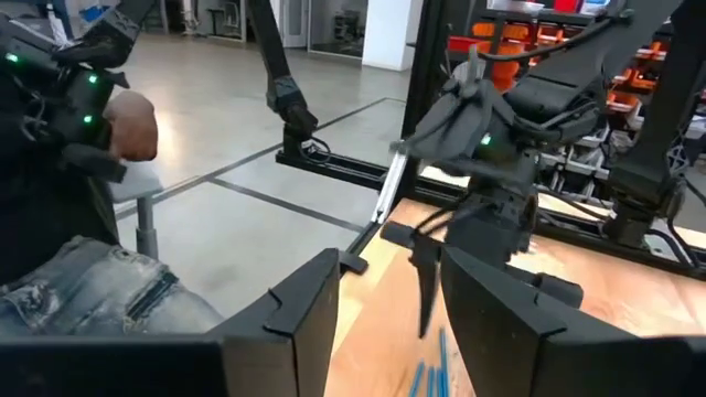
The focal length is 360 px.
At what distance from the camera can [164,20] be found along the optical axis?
703.1cm

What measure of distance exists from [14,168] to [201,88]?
4.657m

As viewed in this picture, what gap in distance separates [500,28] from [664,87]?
2.028 metres

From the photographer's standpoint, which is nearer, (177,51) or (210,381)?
(210,381)

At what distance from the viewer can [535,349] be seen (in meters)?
0.060

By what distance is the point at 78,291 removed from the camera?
59.7cm

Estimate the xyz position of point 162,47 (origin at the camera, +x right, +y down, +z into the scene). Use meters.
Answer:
(-3.510, -2.788, 6.437)

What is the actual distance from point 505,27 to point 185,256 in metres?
2.274

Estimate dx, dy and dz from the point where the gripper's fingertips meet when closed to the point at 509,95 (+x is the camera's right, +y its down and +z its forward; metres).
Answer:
(0.133, -0.117, 0.223)

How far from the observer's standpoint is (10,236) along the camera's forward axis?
0.574m

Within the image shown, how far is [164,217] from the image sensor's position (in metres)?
2.081

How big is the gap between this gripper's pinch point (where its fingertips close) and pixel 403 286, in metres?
0.357

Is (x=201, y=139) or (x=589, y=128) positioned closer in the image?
(x=589, y=128)

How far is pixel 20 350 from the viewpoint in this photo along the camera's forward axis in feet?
0.114

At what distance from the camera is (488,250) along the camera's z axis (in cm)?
27.8

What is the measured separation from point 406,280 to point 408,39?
5843mm

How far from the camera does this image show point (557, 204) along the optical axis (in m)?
0.674

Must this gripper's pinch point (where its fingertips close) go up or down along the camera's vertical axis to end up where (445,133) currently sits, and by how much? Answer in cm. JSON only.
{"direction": "up", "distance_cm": 7.0}

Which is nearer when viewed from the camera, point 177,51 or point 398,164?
point 398,164

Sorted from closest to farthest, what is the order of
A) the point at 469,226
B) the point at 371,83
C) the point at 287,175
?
the point at 469,226 < the point at 287,175 < the point at 371,83

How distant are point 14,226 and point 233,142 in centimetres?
277.0

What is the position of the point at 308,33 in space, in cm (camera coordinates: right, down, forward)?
(-88.1, -311.9, 662.0)

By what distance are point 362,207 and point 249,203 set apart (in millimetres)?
736

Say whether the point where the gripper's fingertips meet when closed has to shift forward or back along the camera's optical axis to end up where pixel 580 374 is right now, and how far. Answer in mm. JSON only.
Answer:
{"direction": "back", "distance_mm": 60}

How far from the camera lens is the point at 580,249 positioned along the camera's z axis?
56.1cm

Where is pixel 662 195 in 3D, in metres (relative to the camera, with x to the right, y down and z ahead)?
(0.434, -0.008, 0.499)

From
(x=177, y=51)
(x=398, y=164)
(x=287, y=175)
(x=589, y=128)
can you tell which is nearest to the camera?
(x=589, y=128)
